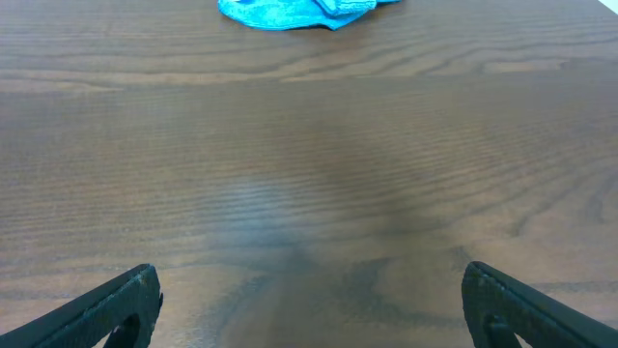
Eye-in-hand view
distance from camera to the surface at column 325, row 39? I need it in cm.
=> 34.1 centimetres
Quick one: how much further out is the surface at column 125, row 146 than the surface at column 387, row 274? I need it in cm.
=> 3.8 centimetres
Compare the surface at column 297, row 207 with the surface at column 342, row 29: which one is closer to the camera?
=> the surface at column 297, row 207
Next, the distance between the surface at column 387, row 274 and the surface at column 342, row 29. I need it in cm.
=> 27.4 centimetres
